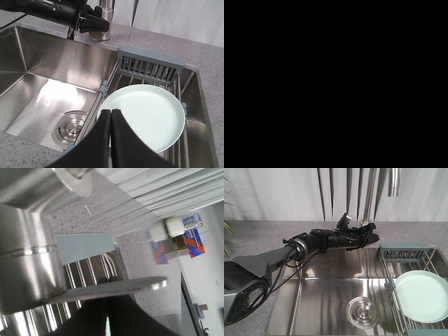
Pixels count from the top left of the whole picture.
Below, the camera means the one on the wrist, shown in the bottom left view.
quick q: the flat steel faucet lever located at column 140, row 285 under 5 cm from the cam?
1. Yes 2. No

2.

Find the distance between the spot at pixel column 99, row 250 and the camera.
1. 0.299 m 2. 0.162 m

1.

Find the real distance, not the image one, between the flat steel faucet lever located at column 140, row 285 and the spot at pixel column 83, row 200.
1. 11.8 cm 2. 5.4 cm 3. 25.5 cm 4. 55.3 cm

3.

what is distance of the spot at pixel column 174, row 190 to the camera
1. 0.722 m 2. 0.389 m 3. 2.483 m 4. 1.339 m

1.

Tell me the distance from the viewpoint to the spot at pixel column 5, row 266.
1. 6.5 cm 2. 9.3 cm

2.

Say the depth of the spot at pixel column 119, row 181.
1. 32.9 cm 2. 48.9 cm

2.

